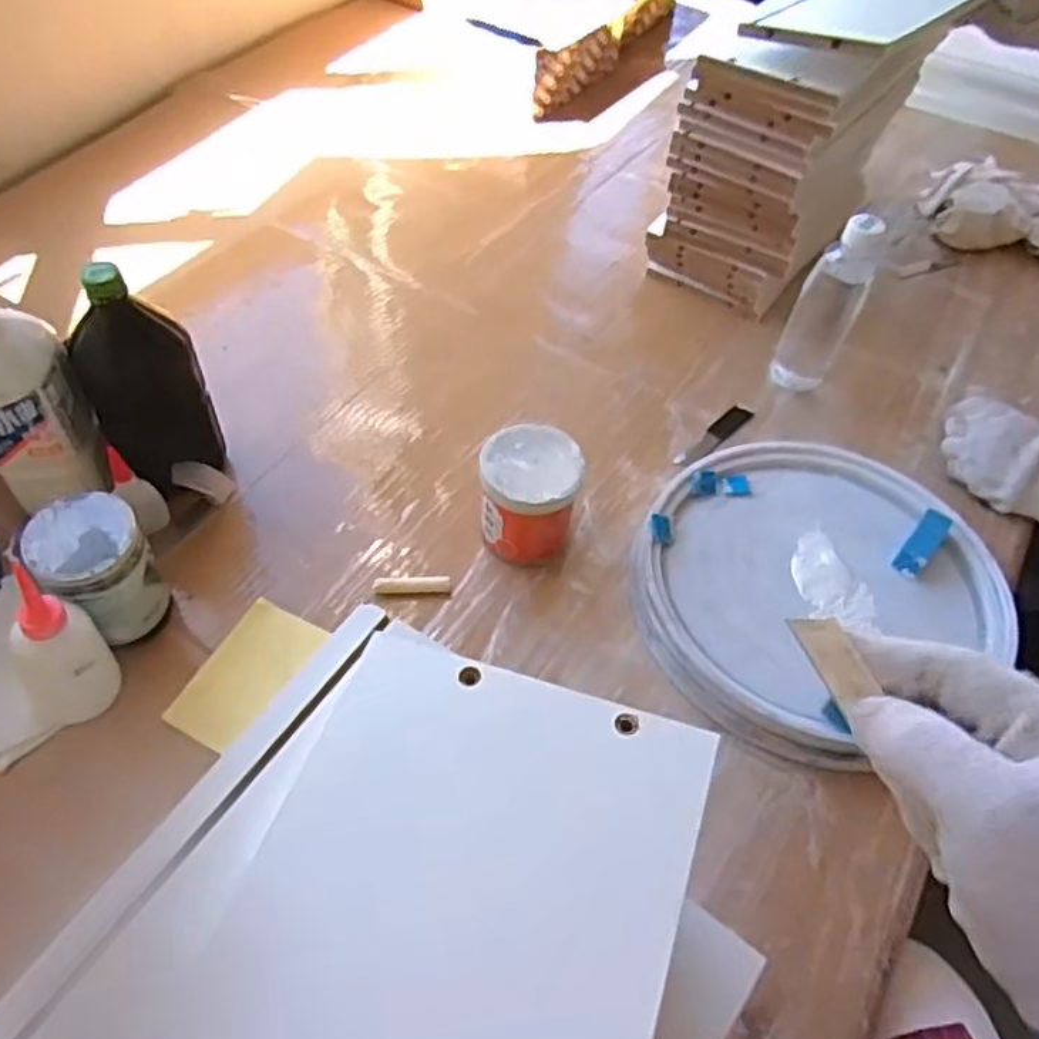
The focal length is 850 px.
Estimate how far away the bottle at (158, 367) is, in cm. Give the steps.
Opposite edges: (104, 262), (206, 499)
True span across the view: about 21.7 cm
Span in pixels = sqrt((206 - 104)^2 + (499 - 262)^2) = 258 px
Distance from the camera = focal length * true span / span in pixels = 850 * 21.7 / 258 = 71.5 cm
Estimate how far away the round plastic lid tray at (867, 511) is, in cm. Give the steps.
Opposite edges: (634, 606), (1015, 606)
True span across the view: about 31.9 cm
Span in pixels = 1015 - 634 = 381 px
Distance from the camera = focal length * true span / span in pixels = 850 * 31.9 / 381 = 71.2 cm
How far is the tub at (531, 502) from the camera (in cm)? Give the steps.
Opposite edges: (531, 423), (531, 566)
True span across the view: about 12.2 cm
Span in pixels = 566 - 423 = 143 px
Distance from the camera = focal length * true span / span in pixels = 850 * 12.2 / 143 = 72.5 cm
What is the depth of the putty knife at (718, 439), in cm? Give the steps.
Opposite edges: (679, 467), (746, 407)
True span across the view: about 8.9 cm
Span in pixels = sqrt((746 - 679)^2 + (467 - 407)^2) = 90 px
Distance from the camera = focal length * true span / span in pixels = 850 * 8.9 / 90 = 84.1 cm
